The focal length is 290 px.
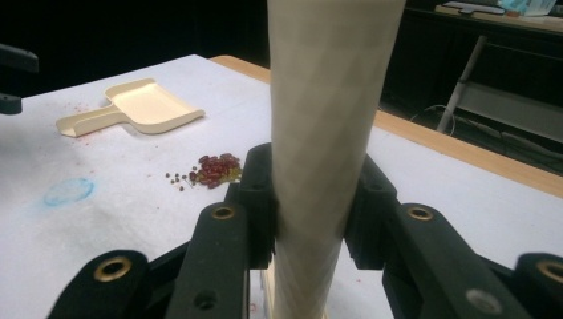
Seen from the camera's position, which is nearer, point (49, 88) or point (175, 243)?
point (175, 243)

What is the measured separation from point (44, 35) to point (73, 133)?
78.4 centimetres

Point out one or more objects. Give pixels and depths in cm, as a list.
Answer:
- brush handle [325, 133]: 6.3 cm

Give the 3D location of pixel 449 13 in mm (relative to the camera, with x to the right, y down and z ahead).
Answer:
(565, -487, 960)

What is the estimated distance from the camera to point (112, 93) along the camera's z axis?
50.8cm

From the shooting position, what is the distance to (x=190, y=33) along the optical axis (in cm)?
139.6

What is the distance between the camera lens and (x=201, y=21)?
1.42m

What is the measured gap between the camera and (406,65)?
1711mm

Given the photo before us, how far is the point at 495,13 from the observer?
97.3 cm

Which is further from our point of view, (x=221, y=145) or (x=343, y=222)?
(x=221, y=145)

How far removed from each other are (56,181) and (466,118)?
184.5 centimetres

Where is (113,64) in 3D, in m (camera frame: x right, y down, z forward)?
(-0.669, -0.378, 1.145)

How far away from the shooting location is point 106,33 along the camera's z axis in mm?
1082

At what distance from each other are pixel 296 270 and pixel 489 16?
3.957 feet

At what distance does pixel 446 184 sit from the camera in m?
0.37

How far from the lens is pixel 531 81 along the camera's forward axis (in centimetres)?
128.7

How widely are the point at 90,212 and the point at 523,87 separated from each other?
5.592ft
